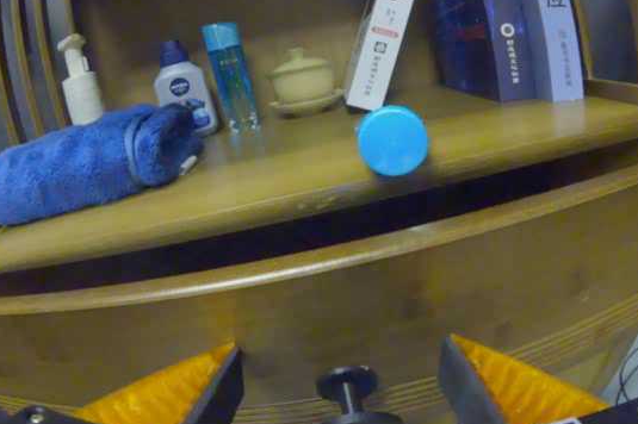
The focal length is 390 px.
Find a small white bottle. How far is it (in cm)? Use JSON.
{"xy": [180, 85], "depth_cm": 40.3}
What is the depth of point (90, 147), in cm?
21.9
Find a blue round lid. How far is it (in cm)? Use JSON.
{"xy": [392, 132], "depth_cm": 16.8}
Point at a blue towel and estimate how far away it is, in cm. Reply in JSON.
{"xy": [95, 162], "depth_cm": 21.7}
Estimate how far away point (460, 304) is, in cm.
14.5
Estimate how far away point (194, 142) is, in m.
0.33
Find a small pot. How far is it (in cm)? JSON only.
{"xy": [302, 81], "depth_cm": 38.9}
